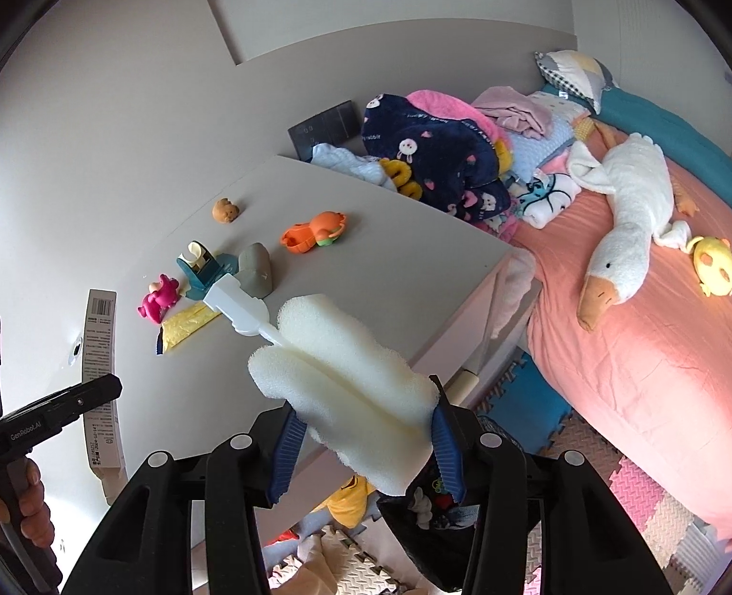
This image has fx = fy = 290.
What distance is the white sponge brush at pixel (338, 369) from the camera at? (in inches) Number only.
4.1
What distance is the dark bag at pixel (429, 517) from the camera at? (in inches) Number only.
25.2
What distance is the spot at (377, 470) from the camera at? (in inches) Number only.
3.5
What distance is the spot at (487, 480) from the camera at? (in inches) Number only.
2.3
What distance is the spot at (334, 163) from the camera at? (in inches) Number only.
21.7
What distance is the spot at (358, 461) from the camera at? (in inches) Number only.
3.7
